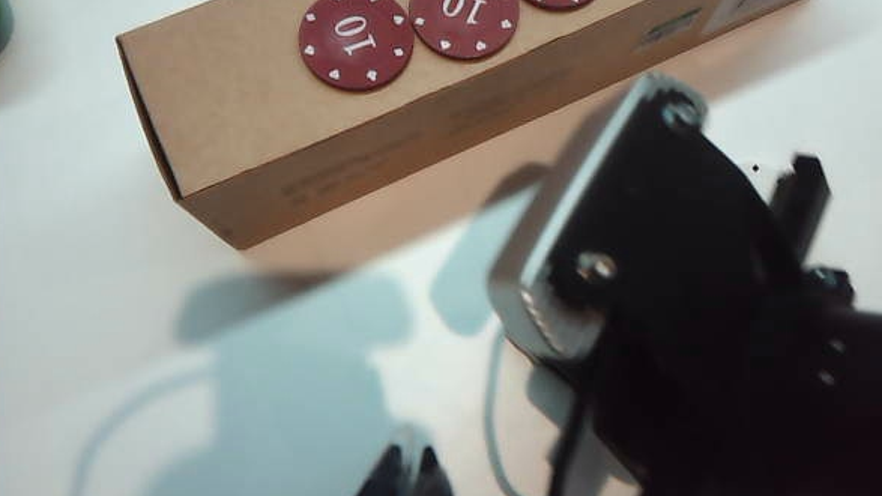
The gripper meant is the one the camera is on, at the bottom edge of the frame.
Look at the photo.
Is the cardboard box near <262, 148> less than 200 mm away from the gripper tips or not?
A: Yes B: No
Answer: A: Yes
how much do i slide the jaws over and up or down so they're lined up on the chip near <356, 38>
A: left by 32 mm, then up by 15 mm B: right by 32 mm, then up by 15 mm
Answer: A: left by 32 mm, then up by 15 mm
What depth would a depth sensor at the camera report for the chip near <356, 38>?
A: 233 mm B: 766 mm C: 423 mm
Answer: A: 233 mm
